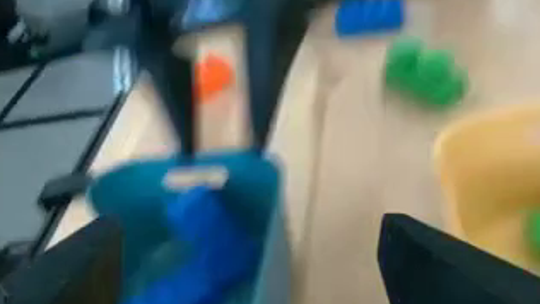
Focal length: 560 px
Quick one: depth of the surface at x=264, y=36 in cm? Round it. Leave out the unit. 26
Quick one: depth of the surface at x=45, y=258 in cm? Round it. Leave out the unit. 8
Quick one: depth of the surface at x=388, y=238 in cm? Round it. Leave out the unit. 11
